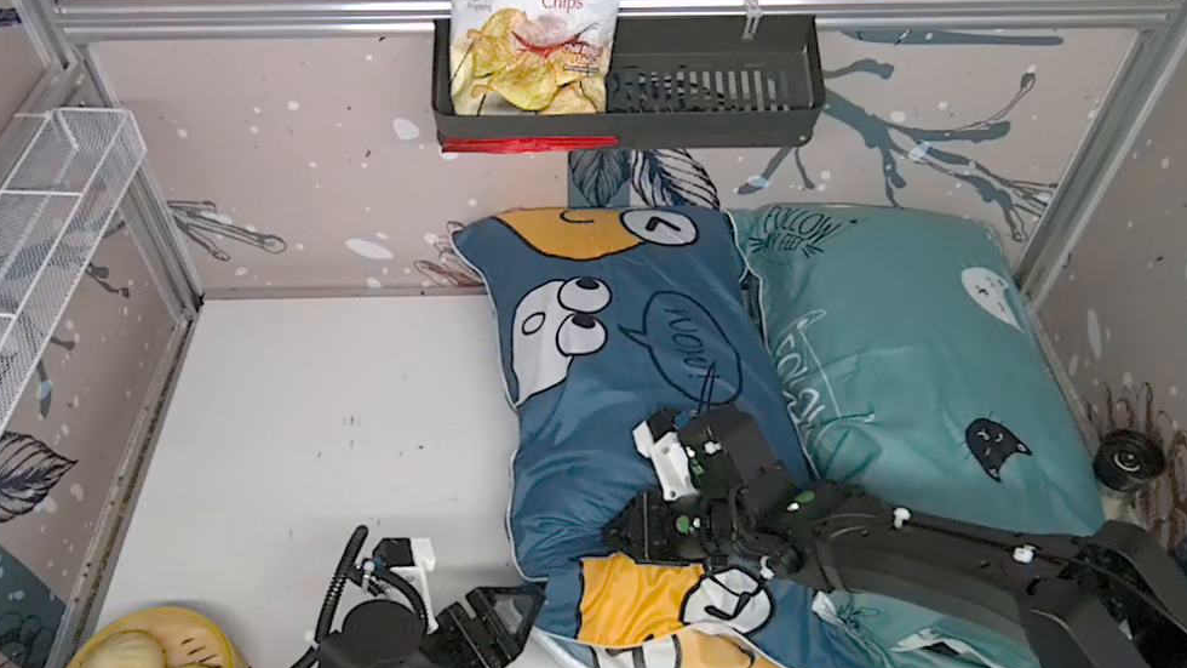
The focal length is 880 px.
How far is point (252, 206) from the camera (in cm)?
117.2
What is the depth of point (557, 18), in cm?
87.2
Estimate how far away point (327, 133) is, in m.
1.099
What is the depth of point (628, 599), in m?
0.854
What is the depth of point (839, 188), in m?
1.174
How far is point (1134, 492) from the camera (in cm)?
92.7
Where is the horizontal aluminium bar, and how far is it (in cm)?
(67, 3), 94.3 cm
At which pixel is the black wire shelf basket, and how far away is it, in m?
(677, 83), 1.084 m
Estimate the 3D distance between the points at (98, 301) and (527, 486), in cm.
58.7
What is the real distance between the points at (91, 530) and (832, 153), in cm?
102.3
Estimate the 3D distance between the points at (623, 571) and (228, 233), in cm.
72.7
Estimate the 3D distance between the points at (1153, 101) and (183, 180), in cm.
117.6
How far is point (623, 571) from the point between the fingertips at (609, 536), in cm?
4.5
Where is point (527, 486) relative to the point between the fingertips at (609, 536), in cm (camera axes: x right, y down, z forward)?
-8.5, -4.5, 4.0
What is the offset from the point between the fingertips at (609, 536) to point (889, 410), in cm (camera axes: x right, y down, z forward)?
28.7, -12.7, 0.8
